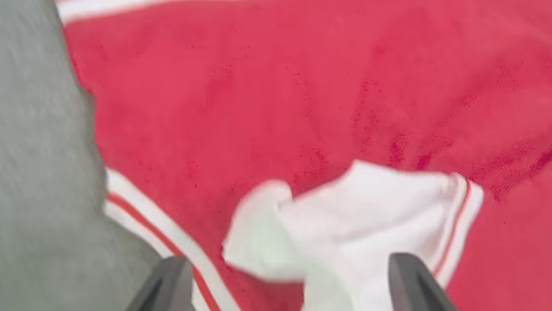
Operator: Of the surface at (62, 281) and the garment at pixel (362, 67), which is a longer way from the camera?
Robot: The garment at pixel (362, 67).
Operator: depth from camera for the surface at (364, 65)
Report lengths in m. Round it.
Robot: 0.26 m.
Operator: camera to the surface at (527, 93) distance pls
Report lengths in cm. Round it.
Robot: 30 cm.
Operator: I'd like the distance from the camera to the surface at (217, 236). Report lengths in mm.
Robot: 200 mm.
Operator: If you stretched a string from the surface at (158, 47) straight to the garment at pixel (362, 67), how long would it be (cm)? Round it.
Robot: 10 cm.
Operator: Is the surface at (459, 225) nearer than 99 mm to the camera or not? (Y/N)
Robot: N.
